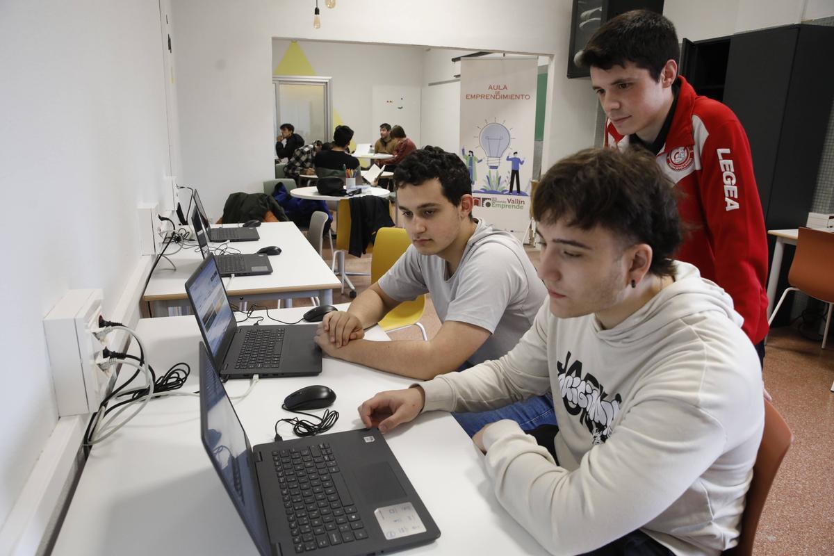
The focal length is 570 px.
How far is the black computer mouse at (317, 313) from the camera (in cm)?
191.3
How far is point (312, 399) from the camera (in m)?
1.32
